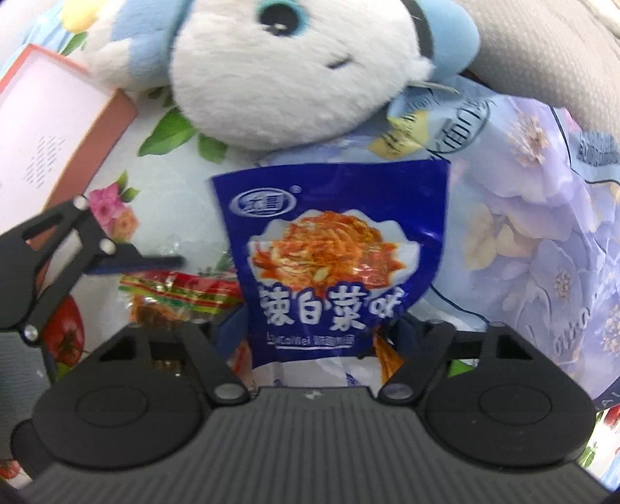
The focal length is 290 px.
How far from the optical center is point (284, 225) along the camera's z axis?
0.362 feet

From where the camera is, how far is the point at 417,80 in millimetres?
117

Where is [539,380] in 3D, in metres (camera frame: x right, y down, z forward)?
(0.055, 0.034, 0.047)

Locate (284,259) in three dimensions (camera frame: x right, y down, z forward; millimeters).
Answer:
(-12, 8, 113)

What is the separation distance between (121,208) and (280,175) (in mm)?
130

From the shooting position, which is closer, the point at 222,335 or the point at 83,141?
the point at 222,335

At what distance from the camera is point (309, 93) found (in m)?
0.115

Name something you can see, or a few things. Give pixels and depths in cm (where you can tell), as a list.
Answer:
- tissue pack [543,232]
- pouch [333,252]: 11.2 cm
- plush toy [294,69]: 10.6 cm

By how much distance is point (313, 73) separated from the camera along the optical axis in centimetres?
10.8

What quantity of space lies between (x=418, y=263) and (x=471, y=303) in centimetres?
4.3

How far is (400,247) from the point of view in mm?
114

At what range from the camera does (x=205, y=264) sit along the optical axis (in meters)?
0.148

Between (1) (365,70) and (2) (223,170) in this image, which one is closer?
(1) (365,70)

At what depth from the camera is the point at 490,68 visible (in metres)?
0.136

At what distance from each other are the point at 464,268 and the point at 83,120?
0.299 metres

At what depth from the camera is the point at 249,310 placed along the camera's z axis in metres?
0.123

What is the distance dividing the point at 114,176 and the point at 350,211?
6.61 inches
